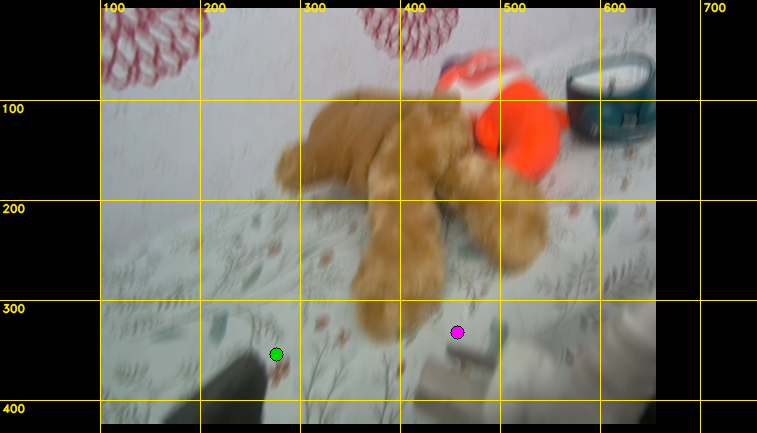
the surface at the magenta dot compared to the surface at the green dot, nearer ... surface at the magenta dot
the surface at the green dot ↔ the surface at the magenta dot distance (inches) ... 5
